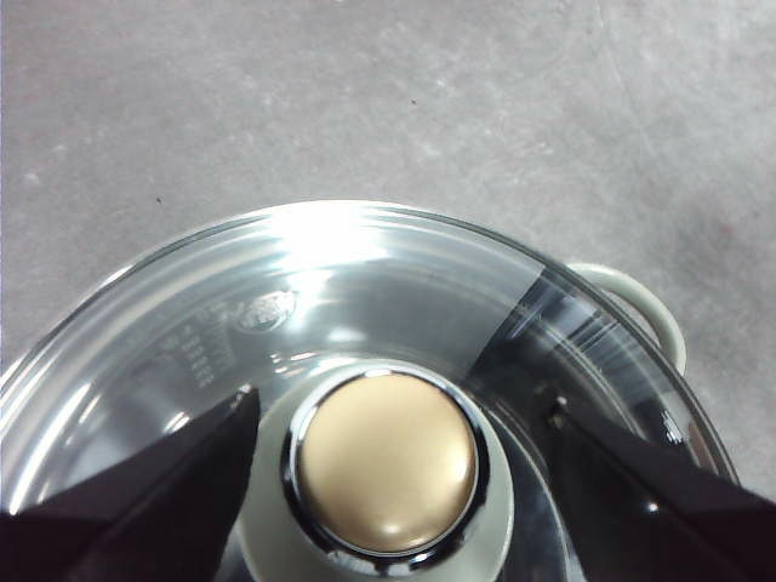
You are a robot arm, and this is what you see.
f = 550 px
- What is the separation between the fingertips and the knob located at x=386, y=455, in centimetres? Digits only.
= 1.6
